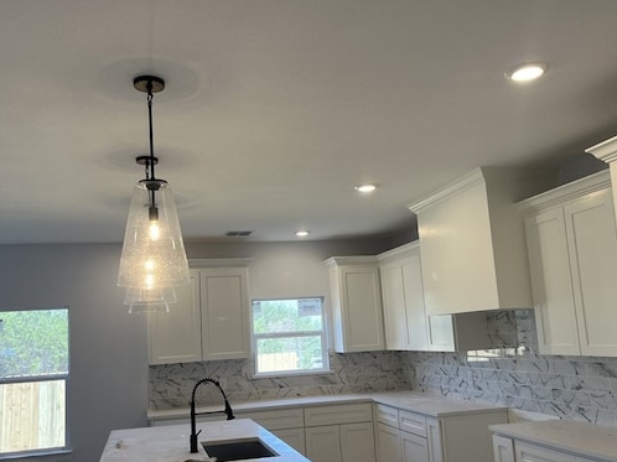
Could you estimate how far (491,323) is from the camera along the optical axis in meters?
4.68

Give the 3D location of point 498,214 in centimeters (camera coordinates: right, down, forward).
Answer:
(120, -10, 376)

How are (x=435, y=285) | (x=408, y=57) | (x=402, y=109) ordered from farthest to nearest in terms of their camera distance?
(x=435, y=285) > (x=402, y=109) > (x=408, y=57)

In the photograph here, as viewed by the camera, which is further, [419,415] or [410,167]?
[419,415]

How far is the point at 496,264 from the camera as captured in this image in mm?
3696

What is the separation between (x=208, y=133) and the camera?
2.84 m

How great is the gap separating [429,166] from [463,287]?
3.12 ft

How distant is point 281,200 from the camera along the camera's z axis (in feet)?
14.2

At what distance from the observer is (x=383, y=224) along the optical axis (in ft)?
18.7

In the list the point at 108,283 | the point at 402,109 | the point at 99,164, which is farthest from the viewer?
the point at 108,283

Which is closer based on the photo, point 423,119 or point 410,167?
point 423,119

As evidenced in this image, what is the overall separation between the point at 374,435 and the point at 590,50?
4241 millimetres

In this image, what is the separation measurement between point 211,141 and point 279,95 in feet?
2.10

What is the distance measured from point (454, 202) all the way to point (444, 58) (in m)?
2.03

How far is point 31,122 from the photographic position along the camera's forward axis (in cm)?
256

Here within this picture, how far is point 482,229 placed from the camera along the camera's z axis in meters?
3.80

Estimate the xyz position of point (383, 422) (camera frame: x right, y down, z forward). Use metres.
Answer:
(0.69, 1.78, 5.39)

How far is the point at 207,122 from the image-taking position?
8.81 ft

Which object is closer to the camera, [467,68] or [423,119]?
[467,68]

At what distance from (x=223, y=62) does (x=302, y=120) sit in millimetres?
689

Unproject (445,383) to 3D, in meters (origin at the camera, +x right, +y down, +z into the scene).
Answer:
(1.27, 1.41, 5.43)

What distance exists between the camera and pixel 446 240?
424 centimetres

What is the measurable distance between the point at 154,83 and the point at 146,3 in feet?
1.71
